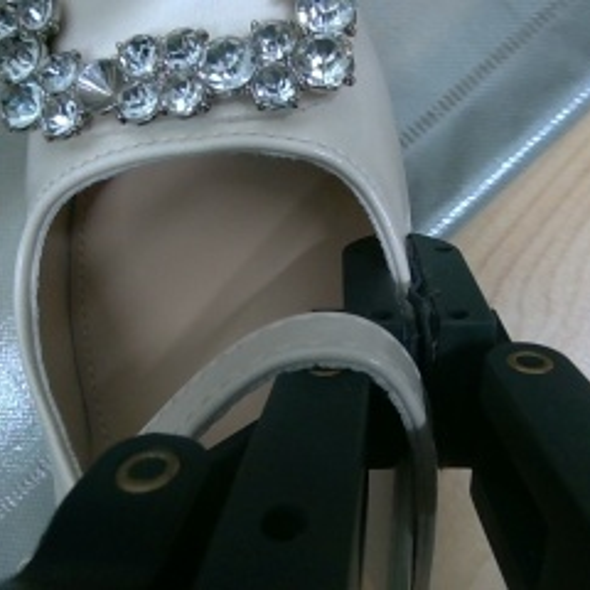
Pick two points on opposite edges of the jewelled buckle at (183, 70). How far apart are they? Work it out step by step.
Actual span: about 6.6 cm
Endpoints: (1, 70), (352, 70)
Span in pixels = 352 - 1 = 351 px
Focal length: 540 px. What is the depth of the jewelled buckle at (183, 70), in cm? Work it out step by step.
Distance from the camera = focal length * actual span / span in pixels = 540 * 6.6 / 351 = 10.2 cm
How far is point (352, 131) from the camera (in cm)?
10.5
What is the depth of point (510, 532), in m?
0.07
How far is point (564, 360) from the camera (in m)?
0.08
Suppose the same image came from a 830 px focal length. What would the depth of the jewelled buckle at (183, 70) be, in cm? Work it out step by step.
Distance from the camera = focal length * actual span / span in pixels = 830 * 6.6 / 351 = 15.6 cm
